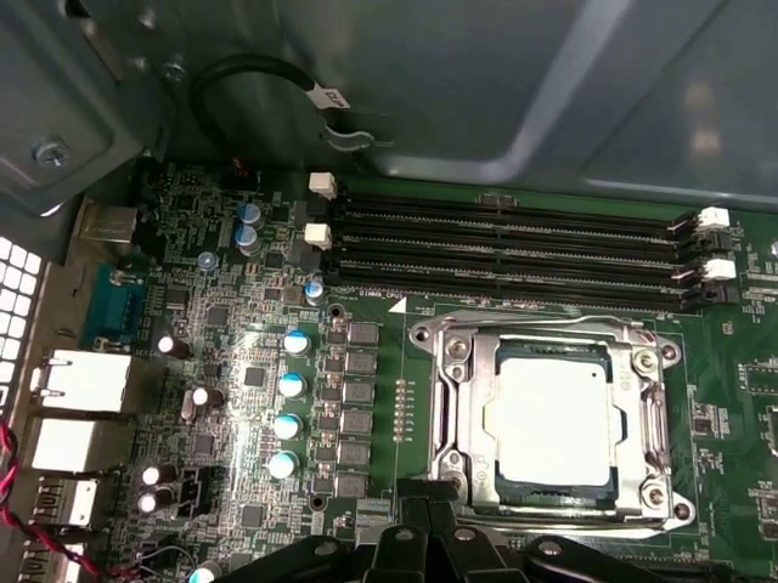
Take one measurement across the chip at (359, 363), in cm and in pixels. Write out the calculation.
Real size ~ 1.1 cm
Opposite edges: (345, 363), (376, 363)
Apparent size = 376 - 345 = 31 px
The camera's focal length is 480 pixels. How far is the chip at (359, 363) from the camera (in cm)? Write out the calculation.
Distance from the camera = focal length * real size / apparent size = 480 * 1.1 / 31 = 17.0 cm
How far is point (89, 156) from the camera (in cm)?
12.5
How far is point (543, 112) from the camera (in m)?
0.154
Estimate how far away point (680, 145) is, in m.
0.162
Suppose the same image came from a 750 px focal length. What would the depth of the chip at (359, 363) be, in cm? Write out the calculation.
Distance from the camera = focal length * real size / apparent size = 750 * 1.1 / 31 = 26.6 cm
